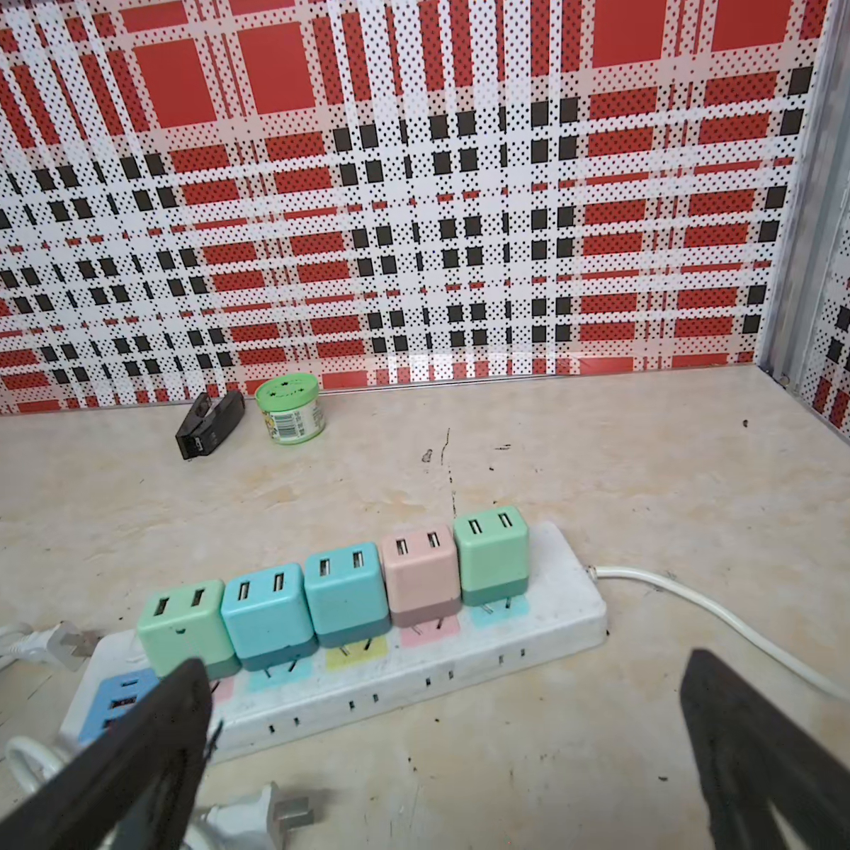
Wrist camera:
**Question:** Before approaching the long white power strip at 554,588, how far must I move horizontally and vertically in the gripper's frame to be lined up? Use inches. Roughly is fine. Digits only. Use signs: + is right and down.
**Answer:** (3, 5)

